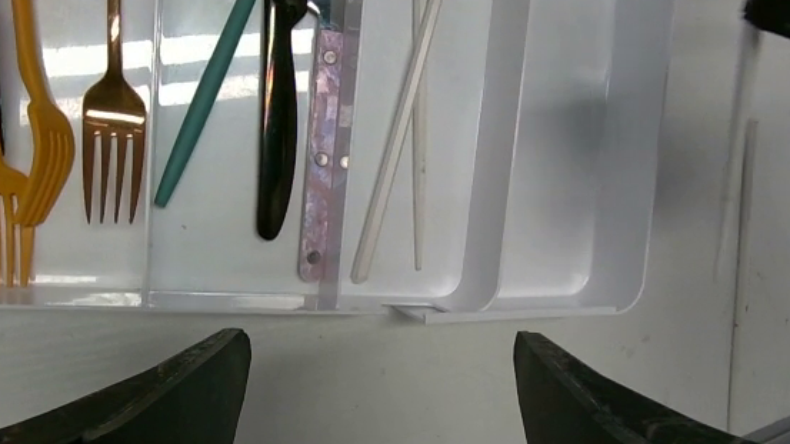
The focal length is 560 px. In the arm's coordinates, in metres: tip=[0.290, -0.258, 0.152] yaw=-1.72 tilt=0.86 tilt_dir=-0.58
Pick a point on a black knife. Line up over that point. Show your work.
Black knife: at (293, 7)
Where the gripper would land: (270, 284)
Gap right in the image ≈ 0.011 m
Gap up in the image ≈ 0.125 m
Image right, in the arm's axes = (cos(yaw), sin(yaw)) = (cos(-1.72), sin(-1.72)) = (-0.149, -0.989)
Image up, in the arm's axes = (-sin(yaw), cos(yaw)) = (0.989, -0.149)
Move = gap right × image right + gap up × image up = 0.011 × (-0.149, -0.989) + 0.125 × (0.989, -0.149) = (0.122, -0.030) m
Target = tip + move = (0.290, -0.258) + (0.122, -0.030) = (0.412, -0.288) m
Length of the move = √(0.122² + (-0.030)²) = 0.126 m
Already lined up (within 0.02 m)? 0.126 ≥ 0.02, so no
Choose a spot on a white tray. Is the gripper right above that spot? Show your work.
White tray: at (545, 239)
Where the gripper would land: (270, 284)
Gap right in the image ≈ 0.160 m
Gap up in the image ≈ 0.018 m
Image right, in the arm's axes = (cos(yaw), sin(yaw)) = (cos(-1.72), sin(-1.72)) = (-0.149, -0.989)
Image up, in the arm's axes = (-sin(yaw), cos(yaw)) = (0.989, -0.149)
Move = gap right × image right + gap up × image up = 0.160 × (-0.149, -0.989) + 0.018 × (0.989, -0.149) = (-0.006, -0.161) m
Target = tip + move = (0.290, -0.258) + (-0.006, -0.161) = (0.284, -0.419) m
Length of the move = √((-0.006)² + (-0.161)²) = 0.161 m
Lined up (within 0.02 m)? 0.161 ≥ 0.02, so no
